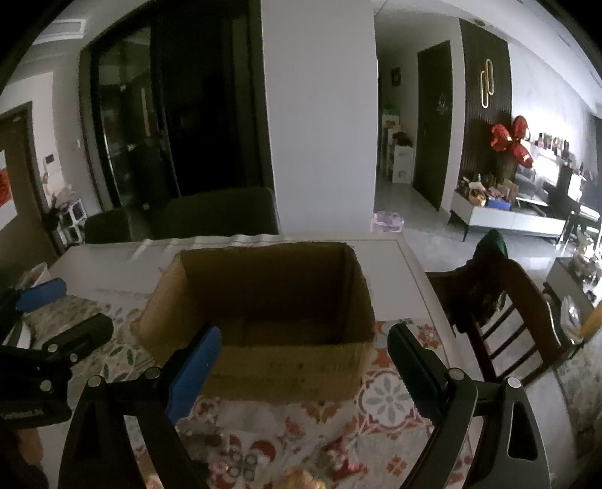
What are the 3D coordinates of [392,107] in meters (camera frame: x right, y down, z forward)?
(1.571, -2.693, 3.272)

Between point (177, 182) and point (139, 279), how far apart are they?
1205mm

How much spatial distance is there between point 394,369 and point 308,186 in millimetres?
1175

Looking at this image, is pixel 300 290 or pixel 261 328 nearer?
pixel 300 290

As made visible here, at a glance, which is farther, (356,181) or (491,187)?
(491,187)

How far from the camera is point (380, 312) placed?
38.2cm

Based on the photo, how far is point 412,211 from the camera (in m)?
2.409

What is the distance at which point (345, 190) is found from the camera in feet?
4.316

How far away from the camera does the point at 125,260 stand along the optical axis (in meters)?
0.567

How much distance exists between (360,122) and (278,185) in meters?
0.591

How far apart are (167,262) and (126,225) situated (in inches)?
13.26

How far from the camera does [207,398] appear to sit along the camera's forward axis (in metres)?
0.262

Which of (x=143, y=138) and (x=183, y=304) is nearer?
(x=183, y=304)

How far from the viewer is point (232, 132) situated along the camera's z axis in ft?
4.234

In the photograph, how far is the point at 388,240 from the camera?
568 millimetres

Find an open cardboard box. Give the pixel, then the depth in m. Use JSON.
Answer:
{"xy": [263, 312], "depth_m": 0.355}

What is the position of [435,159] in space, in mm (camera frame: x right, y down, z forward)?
(1600, -1225, 2333)

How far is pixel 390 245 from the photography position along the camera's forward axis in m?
0.546
